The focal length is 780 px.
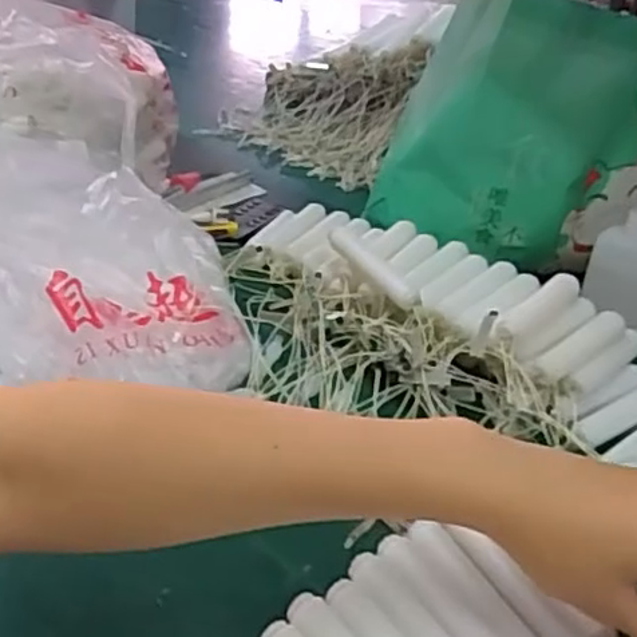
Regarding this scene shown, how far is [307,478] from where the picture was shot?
13.24 inches

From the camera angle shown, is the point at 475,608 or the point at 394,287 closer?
the point at 475,608

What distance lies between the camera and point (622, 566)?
34.3 centimetres

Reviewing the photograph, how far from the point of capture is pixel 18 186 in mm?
570

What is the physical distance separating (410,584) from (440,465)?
0.094 m

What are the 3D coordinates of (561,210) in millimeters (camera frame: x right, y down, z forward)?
(186, -87, 625)

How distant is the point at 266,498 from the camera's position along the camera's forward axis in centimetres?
33.6

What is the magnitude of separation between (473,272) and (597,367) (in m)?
0.112

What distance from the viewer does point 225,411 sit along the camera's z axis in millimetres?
337

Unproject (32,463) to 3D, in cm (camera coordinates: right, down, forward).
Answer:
(-11.1, 5.4, 30.5)

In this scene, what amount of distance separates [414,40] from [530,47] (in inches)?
14.00

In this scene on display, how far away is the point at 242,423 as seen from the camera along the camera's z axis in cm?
33.6

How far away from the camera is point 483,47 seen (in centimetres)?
60.8

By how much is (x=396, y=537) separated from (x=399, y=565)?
0.018m

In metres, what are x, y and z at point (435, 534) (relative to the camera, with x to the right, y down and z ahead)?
(0.058, 0.107, 0.438)

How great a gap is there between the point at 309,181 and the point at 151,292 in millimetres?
358

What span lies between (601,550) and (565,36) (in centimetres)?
36.3

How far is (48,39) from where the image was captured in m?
0.528

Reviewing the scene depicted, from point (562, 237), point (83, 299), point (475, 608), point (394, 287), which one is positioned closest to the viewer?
point (475, 608)

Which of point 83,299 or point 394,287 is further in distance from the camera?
point 394,287

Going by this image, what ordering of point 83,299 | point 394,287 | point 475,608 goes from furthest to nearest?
point 394,287 > point 83,299 > point 475,608

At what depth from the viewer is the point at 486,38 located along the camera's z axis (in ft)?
1.981
